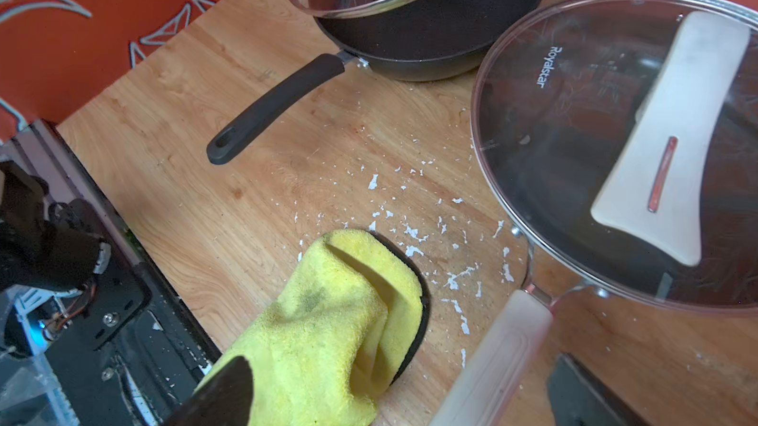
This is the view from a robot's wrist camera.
**Question:** Should you shift left or right to be lined up with the fluffy yellow cloth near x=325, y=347?
**Answer:** left

**Question:** Side offset from my fingertips to the lid near x=700, y=202? Use inches.
**Answer:** 6.9 inches to the right

